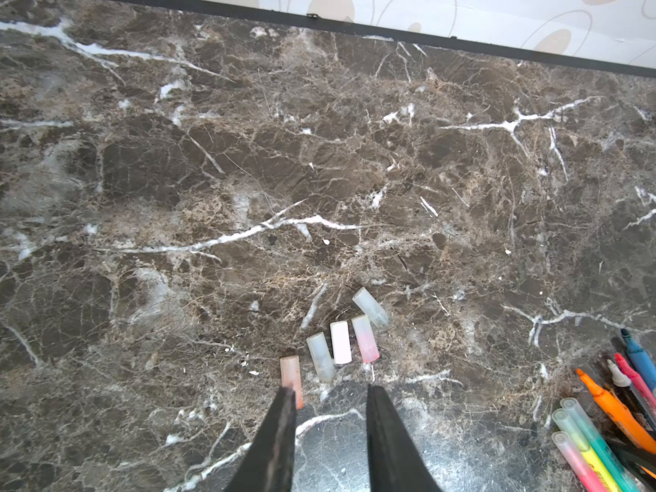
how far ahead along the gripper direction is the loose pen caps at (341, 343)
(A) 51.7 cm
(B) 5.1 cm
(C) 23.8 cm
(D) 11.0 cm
(D)
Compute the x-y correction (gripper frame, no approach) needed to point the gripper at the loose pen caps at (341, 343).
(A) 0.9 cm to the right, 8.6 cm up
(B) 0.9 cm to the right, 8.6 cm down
(B)
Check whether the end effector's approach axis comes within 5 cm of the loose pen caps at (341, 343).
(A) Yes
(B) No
(B)
